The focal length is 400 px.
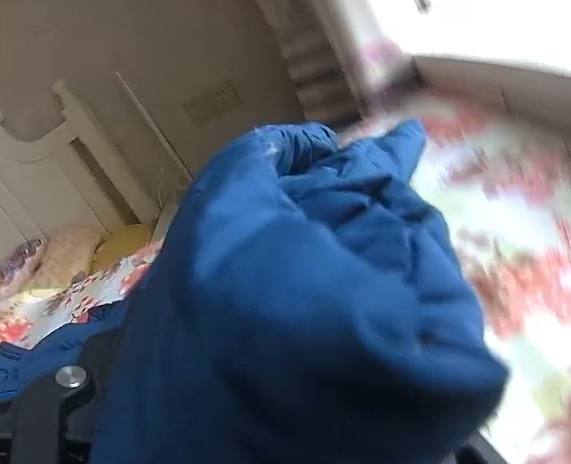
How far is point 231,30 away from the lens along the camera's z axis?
113.4cm

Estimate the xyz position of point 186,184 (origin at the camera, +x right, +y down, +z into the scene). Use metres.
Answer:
(-0.326, -0.155, 1.281)

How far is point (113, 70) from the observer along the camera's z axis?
3.705ft

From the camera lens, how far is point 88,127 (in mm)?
1155

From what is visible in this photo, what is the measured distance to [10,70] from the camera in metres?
1.058

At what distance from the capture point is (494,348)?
190 mm

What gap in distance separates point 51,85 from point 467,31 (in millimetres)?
1247

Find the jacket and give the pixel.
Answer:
(294,262)

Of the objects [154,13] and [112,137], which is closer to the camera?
[154,13]

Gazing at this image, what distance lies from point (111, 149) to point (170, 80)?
30.1cm

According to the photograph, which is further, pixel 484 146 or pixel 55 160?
pixel 55 160

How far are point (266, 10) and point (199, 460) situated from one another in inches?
40.48

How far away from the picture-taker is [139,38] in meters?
1.101

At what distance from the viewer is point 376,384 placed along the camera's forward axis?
55 mm

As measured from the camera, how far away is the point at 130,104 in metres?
1.186

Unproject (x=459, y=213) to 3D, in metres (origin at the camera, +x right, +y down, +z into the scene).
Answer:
(0.139, -0.012, 0.295)

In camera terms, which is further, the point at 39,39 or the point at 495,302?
the point at 39,39

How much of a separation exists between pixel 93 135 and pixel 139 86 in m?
0.222
